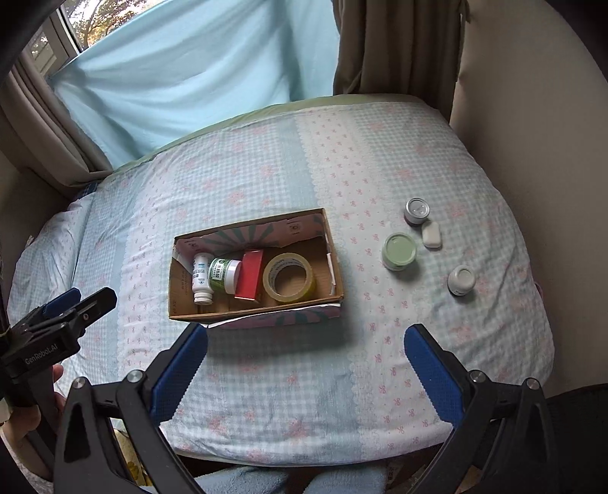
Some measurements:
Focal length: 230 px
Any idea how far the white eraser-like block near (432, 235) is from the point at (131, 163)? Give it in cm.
114.4 centimetres
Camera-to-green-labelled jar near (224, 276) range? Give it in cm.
41.7 centimetres
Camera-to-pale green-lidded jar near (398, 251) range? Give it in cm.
41.8 centimetres
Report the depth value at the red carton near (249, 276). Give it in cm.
43.9 centimetres
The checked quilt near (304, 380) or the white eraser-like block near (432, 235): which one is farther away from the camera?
The white eraser-like block
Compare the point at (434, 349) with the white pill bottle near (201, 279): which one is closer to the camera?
The point at (434, 349)
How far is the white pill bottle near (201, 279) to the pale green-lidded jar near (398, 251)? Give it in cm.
39.2 centimetres
